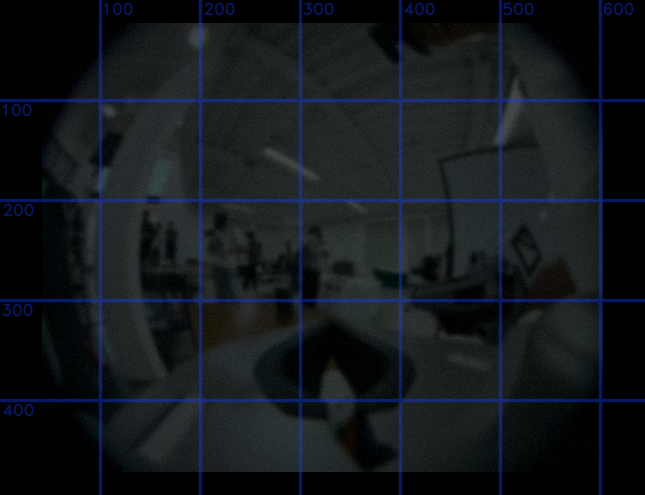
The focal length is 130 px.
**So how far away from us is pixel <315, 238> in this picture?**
2.14 metres.

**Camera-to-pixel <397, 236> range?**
4.22 metres.

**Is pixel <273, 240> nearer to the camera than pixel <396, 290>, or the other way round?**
Pixel <396, 290>.

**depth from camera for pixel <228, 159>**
1.81 metres.

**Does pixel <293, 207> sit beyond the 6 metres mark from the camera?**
No.

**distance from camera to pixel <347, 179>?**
2.86 metres.

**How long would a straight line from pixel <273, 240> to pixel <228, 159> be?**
3.69 metres.

